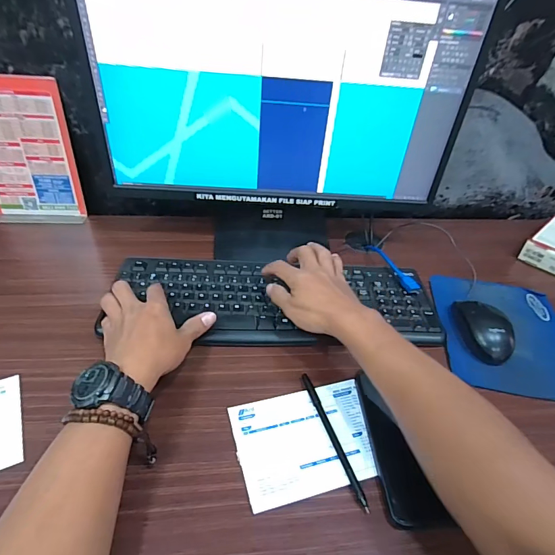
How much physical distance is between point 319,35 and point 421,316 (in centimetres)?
37.1

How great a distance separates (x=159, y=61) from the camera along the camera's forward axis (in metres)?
0.49

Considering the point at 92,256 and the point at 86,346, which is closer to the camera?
the point at 86,346

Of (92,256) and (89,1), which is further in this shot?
(92,256)

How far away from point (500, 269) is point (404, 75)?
38.8 cm

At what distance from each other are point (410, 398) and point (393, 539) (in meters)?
0.12

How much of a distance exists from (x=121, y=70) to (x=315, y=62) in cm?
24.2

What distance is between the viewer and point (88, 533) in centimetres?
25.6

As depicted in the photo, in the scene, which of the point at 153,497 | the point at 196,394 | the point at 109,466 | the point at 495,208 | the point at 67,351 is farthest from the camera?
the point at 495,208

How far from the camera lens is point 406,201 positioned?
612mm

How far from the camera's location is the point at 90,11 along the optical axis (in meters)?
0.46

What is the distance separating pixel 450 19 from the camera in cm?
47.2

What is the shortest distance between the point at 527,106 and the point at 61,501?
842mm

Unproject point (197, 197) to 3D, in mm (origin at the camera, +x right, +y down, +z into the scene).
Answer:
(-123, -120, 592)

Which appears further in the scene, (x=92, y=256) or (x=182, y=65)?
(x=92, y=256)

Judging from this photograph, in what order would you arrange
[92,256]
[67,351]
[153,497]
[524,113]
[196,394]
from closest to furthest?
[153,497], [196,394], [67,351], [92,256], [524,113]

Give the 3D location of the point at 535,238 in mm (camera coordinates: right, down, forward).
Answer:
(432, -63, 644)

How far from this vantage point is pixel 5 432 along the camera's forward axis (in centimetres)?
35.9

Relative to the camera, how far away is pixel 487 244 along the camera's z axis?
2.317ft

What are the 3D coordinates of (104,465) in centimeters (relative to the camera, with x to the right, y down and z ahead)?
(-13.2, 14.4, 28.0)

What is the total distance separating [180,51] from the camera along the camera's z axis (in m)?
0.48

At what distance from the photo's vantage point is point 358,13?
18.42 inches

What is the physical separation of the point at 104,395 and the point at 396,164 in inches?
19.44
